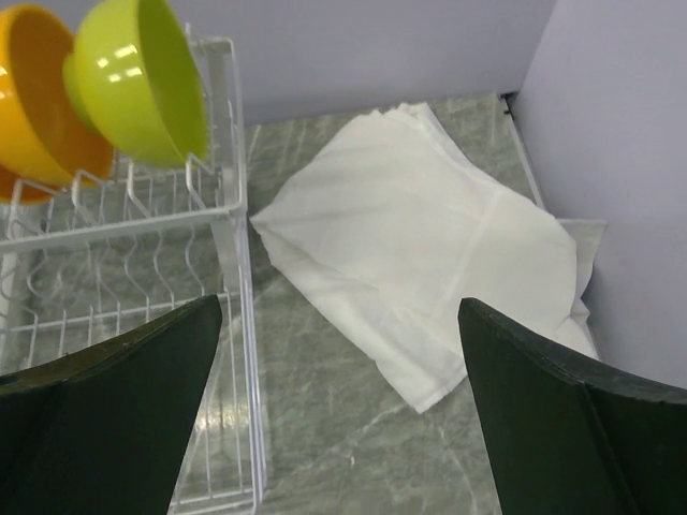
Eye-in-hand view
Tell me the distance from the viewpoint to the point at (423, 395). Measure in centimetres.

40.2 centimetres

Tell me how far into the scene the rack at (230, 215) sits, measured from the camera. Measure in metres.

0.287 metres

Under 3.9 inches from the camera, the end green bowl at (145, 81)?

Nope

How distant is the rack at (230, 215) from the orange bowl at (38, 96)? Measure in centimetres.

12.6 centimetres

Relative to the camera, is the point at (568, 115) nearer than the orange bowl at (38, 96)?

Nope

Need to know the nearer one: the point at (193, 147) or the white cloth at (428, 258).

The point at (193, 147)

